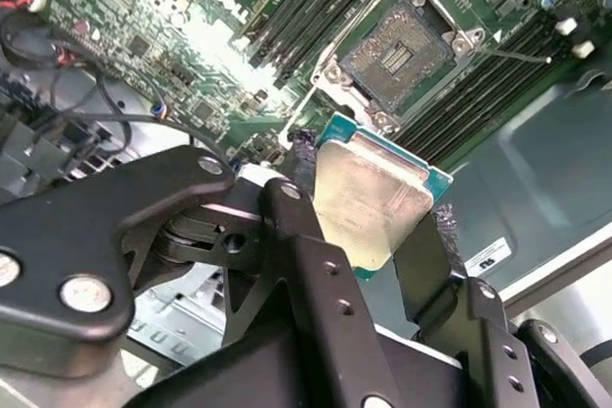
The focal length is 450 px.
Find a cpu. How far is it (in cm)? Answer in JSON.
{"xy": [370, 195], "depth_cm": 14.5}
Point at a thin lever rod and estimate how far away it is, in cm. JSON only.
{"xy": [512, 54], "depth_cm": 29.4}
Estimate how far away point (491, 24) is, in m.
0.286
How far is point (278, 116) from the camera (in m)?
0.327
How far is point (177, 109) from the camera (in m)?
0.326
